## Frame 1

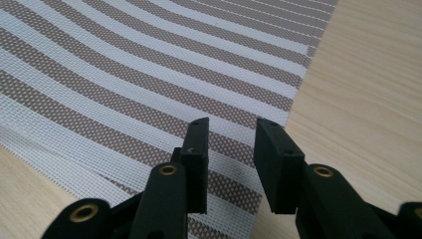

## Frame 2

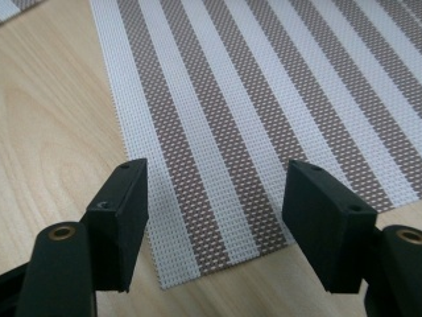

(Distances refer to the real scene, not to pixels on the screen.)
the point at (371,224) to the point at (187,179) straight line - 7 centimeters
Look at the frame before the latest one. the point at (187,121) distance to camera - 14 centimeters
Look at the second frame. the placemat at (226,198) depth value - 12 centimeters
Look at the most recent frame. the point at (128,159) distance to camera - 12 centimeters
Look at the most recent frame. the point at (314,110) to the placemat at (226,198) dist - 6 centimeters
